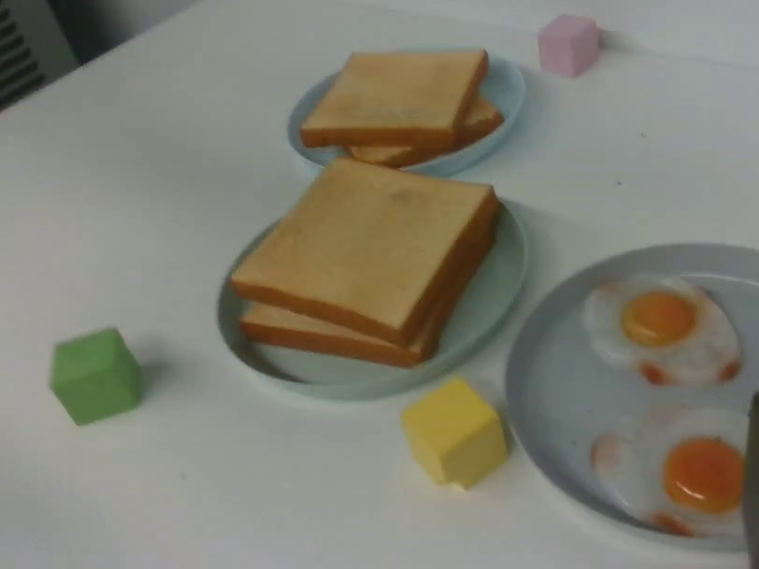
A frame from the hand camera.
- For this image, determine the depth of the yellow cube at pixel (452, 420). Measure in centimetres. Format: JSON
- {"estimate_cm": 39}
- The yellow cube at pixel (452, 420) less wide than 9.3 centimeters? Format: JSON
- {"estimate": true}
